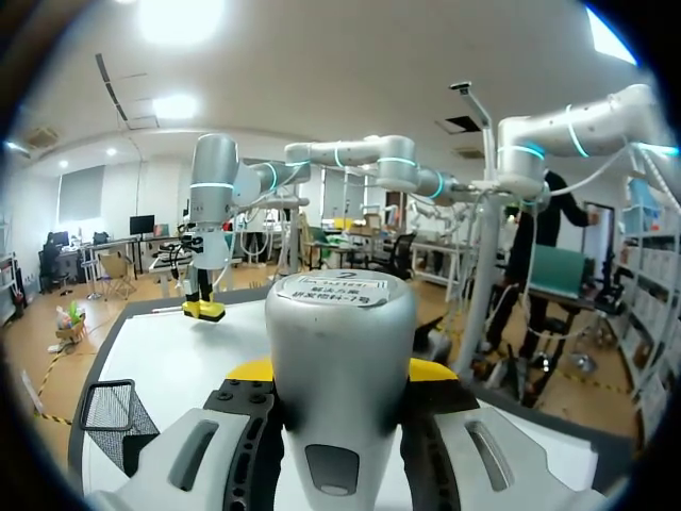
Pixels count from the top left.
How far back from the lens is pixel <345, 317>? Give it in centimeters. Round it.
6 cm
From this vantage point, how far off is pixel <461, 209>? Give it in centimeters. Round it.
316 cm
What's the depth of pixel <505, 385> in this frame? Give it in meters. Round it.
0.76 m
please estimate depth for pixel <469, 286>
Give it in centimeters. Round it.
335 cm
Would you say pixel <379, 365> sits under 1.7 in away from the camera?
no
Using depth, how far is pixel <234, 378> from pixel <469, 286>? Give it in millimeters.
3908 mm
